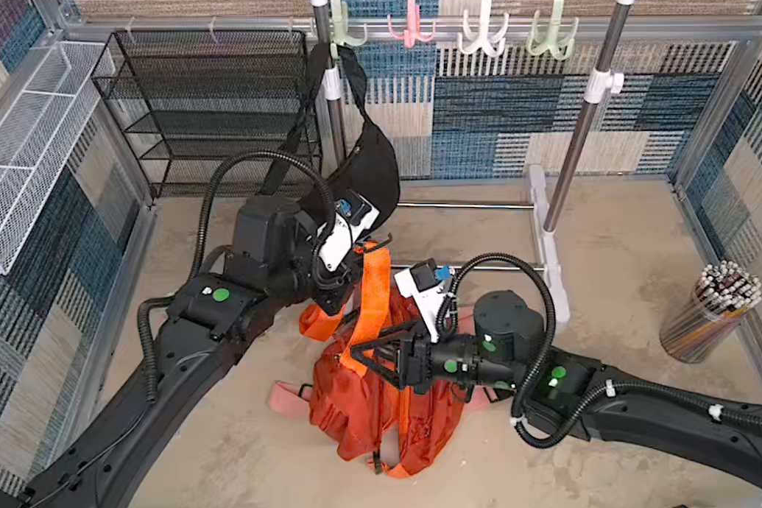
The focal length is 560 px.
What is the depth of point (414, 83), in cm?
107.8
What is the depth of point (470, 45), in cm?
76.8
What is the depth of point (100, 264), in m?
1.08
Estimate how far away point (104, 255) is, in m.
1.11
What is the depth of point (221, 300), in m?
0.53
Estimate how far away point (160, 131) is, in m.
1.12
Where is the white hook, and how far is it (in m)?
(496, 39), 0.779 m
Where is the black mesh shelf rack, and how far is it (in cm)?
(177, 102), 110.5 cm
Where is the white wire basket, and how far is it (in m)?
(56, 88), 0.907 m
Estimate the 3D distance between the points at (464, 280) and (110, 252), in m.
0.80
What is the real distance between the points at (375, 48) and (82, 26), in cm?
49.2
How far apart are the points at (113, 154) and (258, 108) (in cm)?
31.3
